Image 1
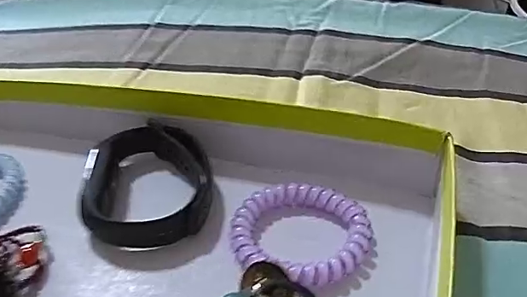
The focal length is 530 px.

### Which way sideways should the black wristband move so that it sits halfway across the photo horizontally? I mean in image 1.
right

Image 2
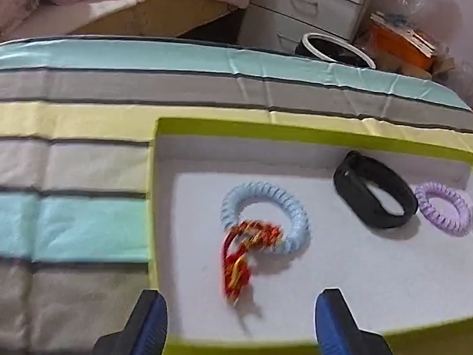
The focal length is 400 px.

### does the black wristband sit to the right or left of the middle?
right

